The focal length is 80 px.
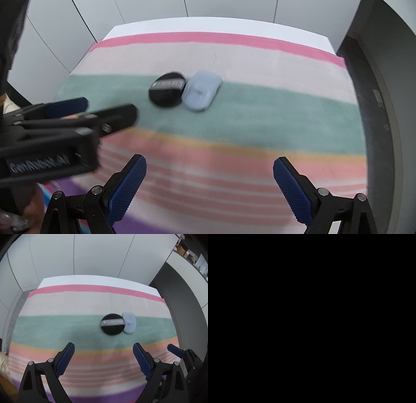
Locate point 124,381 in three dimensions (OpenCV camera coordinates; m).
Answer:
(0.048, 0.134, 0.138)

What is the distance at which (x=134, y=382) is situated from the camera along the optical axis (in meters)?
0.139

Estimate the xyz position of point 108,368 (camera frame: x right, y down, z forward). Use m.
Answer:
(0.010, 0.096, 0.148)

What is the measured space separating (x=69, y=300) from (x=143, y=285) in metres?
0.307

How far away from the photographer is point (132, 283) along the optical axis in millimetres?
286

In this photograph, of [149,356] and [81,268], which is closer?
[149,356]

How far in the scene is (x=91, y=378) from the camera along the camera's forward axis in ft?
0.433

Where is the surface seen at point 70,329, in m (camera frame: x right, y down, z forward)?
(-0.072, 0.017, 0.167)

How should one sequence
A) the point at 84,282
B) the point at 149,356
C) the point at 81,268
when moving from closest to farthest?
the point at 149,356 → the point at 84,282 → the point at 81,268

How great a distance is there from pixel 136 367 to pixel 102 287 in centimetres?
24.7

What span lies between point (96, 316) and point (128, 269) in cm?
74.5

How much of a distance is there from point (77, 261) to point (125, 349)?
2.537ft

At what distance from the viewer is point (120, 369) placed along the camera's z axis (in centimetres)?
15.0

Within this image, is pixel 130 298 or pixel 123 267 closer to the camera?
pixel 130 298

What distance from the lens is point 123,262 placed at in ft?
1.908

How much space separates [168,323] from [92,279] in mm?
336

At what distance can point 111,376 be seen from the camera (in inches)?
5.52

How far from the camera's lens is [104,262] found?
0.580 meters

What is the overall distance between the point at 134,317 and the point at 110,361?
0.405 ft

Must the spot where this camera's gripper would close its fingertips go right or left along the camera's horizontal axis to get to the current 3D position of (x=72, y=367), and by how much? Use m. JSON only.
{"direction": "left", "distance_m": 0.062}

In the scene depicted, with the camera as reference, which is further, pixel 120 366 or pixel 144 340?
pixel 144 340

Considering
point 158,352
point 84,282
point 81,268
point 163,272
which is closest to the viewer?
point 158,352

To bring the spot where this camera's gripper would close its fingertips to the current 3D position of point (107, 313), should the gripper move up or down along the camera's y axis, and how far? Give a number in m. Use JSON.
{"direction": "up", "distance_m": 0.057}

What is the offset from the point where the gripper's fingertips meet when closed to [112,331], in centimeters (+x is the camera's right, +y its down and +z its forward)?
(2.1, -1.4, 4.3)

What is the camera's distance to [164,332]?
0.712 ft

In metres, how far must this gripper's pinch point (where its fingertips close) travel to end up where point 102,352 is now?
0.041

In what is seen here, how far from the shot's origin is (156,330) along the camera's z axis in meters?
0.213
